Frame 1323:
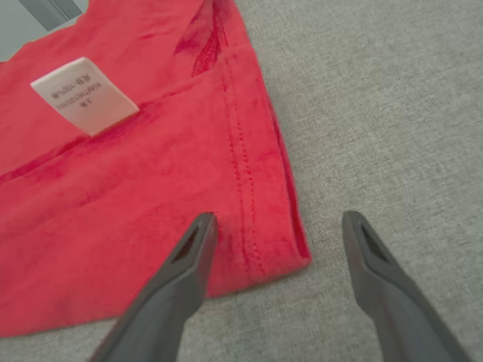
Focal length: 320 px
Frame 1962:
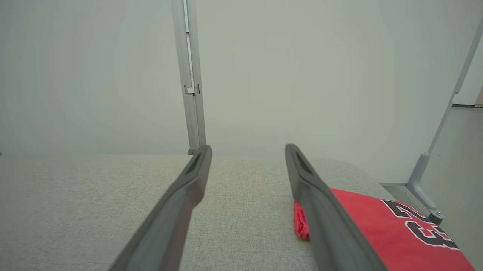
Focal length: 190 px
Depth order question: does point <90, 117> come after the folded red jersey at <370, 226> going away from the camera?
yes
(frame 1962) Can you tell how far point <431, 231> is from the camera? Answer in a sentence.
Point <431, 231> lies at roughly 25.3cm from the camera.
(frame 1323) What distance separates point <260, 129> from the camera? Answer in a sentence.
Point <260, 129> sits 12.5cm from the camera.
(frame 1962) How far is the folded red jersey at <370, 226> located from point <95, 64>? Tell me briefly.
Straight-line distance, the folded red jersey at <370, 226> to point <95, 64>: 93.0cm.
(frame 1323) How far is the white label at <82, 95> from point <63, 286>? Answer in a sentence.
The segment joining the white label at <82, 95> and point <63, 286> has a length of 7.6cm.
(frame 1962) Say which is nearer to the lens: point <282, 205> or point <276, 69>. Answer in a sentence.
Between point <282, 205> and point <276, 69>, the lens is nearest to point <282, 205>.
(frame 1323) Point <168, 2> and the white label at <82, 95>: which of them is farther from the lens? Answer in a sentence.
Comparing the white label at <82, 95> and point <168, 2>, the more distant object is point <168, 2>.
